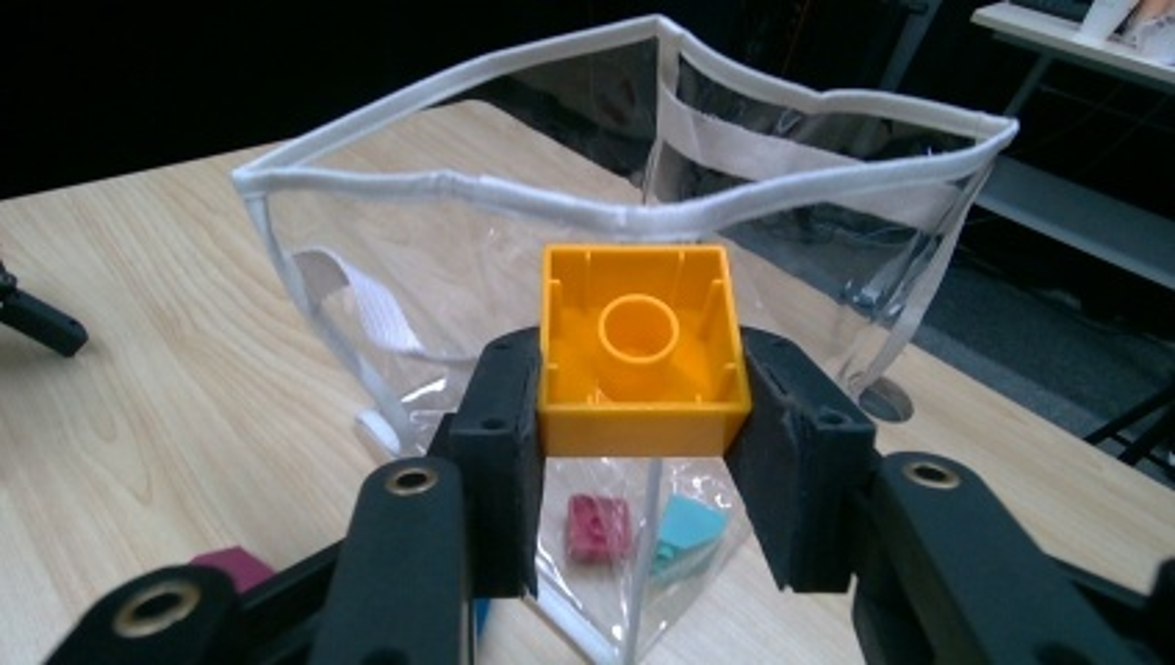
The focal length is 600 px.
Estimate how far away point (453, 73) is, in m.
0.281
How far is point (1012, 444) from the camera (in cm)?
41.7
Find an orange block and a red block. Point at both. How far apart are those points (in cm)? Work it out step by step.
Orange block: pixel (633, 414), depth: about 8.8 cm
Red block: pixel (597, 513), depth: about 30.9 cm
Difference across the image: about 8.1 cm
Depth difference = 30.9 - 8.8 = 22.1 cm
Distance = sqrt(difference across the image^2 + depth difference^2) = sqrt(8.1^2 + 22.1^2) = 23.5 cm
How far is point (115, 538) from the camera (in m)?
0.277
